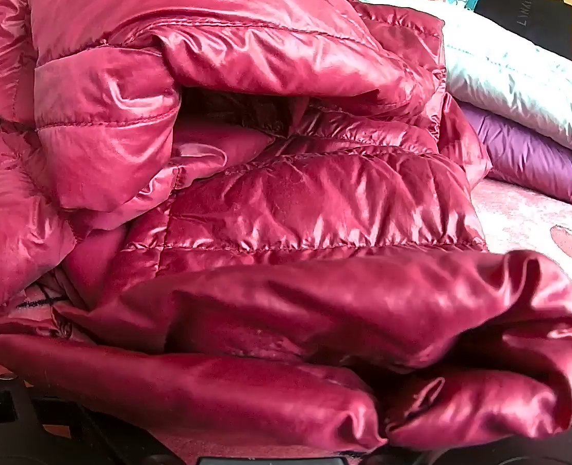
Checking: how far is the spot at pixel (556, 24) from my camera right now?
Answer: ~823 mm
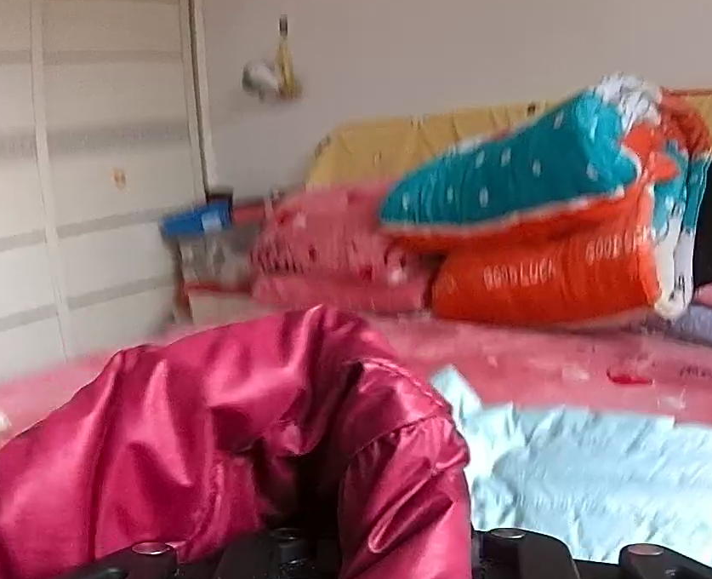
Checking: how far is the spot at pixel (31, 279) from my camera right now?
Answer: ~2295 mm
